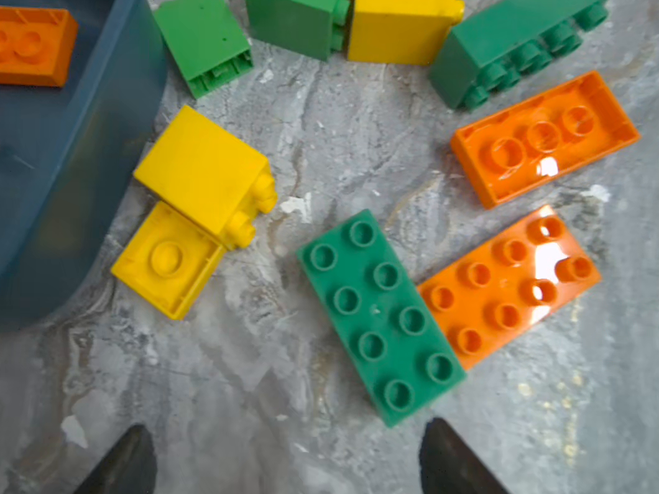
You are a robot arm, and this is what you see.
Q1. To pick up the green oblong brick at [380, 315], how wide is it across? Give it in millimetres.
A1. 32 mm

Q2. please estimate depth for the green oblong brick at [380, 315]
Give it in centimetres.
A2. 14.8 cm

